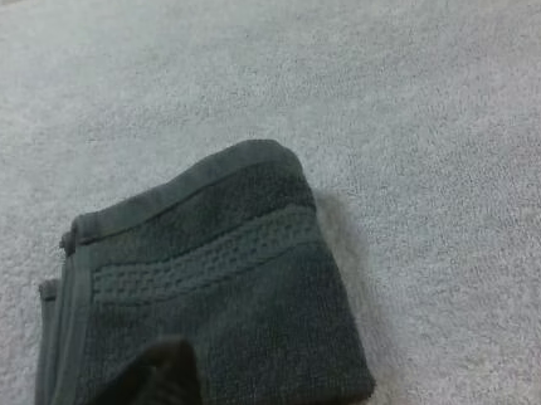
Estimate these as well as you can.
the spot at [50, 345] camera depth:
31.9 centimetres
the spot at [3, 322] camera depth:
36.4 centimetres
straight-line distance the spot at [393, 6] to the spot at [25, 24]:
23.8 centimetres
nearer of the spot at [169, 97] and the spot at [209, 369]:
the spot at [209, 369]
